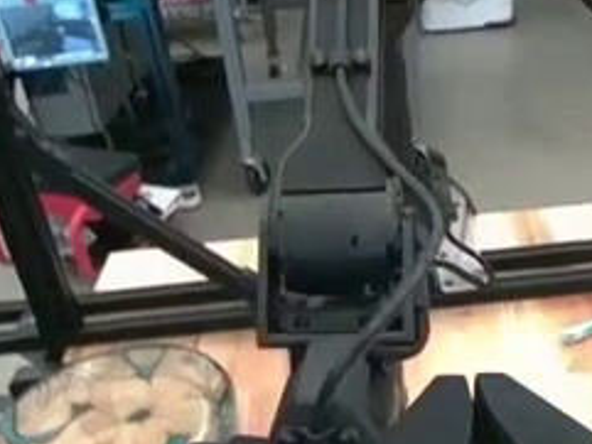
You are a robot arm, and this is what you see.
**Question:** Compare the spot at pixel [539, 197] with the spot at pixel [377, 94]: which one is closer to the camera?
**Answer:** The spot at pixel [377, 94].

**Question:** i need the depth for the spot at pixel [202, 136]
Give it in meters.
**Answer:** 3.36 metres.

**Question:** In three-dimensional space, how far apart are the spot at pixel [384, 1] and the spot at pixel [101, 236] in meters?
**Answer:** 1.85 metres.

**Question:** What's the depth of the spot at pixel [101, 236] in this frame in meters?
**Answer:** 2.23 metres.

**Question:** Tell me the distance from the viewpoint to the spot at pixel [121, 145]. Give it in meters.
**Answer:** 2.92 metres.

**Question:** Camera distance of the spot at pixel [180, 79] in meters?
**Answer:** 3.63 metres.

**Question:** The spot at pixel [384, 1] — depth in meters?
**Answer:** 0.48 metres.

**Question:** Please give distance of the spot at pixel [539, 197] from the spot at pixel [202, 136]. Give it in meters.
**Answer:** 1.43 metres.

